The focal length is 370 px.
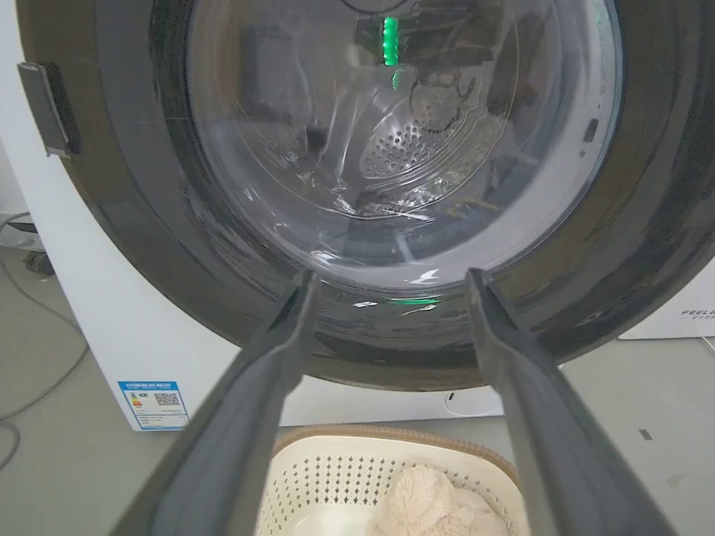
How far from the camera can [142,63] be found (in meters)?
0.262

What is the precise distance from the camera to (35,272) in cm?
87.2

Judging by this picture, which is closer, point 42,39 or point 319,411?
point 42,39

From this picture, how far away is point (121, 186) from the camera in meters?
0.296

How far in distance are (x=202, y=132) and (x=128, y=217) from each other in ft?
0.296

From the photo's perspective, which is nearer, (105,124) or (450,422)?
(105,124)

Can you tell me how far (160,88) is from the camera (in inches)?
10.88

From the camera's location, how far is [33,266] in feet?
2.834

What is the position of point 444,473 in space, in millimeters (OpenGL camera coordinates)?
(99, -236, -408)

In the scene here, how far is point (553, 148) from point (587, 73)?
0.071 m

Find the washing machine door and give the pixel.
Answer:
[672, 185]

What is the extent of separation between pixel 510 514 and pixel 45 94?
54.7cm

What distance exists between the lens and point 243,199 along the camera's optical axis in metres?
0.351

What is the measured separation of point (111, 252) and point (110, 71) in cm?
17.4

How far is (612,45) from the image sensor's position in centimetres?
27.4

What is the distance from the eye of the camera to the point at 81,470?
535mm

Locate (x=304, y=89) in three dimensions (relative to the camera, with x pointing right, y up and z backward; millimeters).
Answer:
(-47, 157, -321)

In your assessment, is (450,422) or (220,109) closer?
(220,109)
